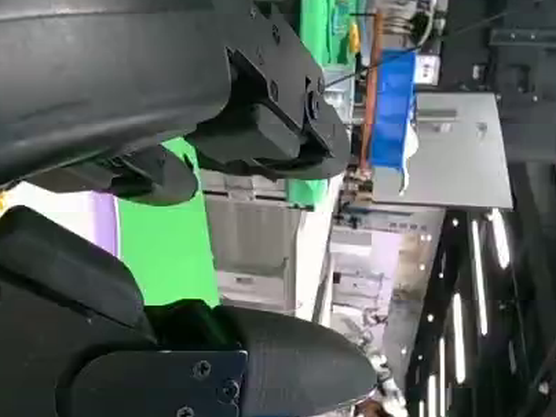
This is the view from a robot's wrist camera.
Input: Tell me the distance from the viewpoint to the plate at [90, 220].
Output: That's 37.0 centimeters.
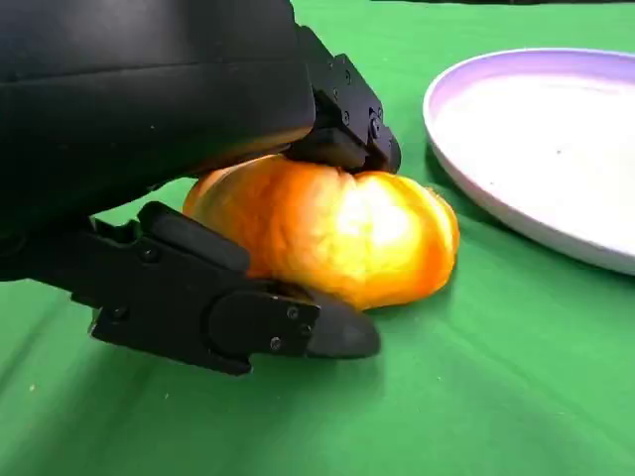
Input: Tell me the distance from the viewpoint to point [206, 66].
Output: That's 6.8 centimeters.
